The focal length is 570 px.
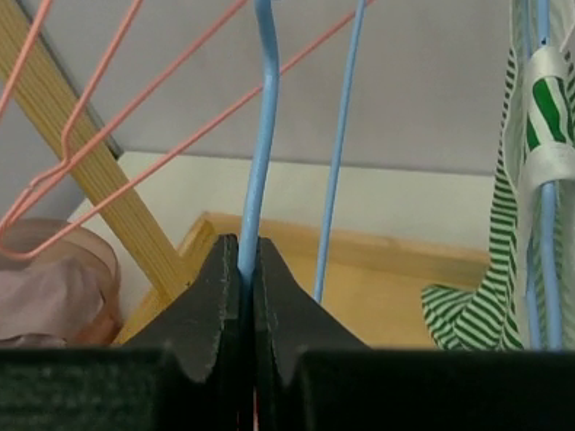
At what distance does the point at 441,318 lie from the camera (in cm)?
61.2

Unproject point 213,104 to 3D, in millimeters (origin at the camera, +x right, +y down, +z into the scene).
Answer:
(-117, -175, 880)

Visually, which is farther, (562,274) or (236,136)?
(236,136)

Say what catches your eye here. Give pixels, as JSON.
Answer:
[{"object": "blue hanger wire", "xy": [264, 123]}]

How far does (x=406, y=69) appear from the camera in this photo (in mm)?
693

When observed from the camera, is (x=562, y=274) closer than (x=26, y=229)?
Yes

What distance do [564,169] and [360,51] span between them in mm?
559

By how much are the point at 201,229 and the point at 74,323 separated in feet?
0.67

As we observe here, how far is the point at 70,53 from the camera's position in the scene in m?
0.93

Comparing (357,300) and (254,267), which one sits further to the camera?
(357,300)

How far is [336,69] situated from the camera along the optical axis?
28.85 inches

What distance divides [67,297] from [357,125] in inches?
17.45

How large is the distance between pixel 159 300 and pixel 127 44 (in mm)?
403

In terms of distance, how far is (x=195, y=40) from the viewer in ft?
2.59

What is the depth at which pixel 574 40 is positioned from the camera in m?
0.59

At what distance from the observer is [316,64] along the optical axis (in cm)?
74.1

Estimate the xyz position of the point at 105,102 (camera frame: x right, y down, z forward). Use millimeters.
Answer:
(-325, -201, 990)

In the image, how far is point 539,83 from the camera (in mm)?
186
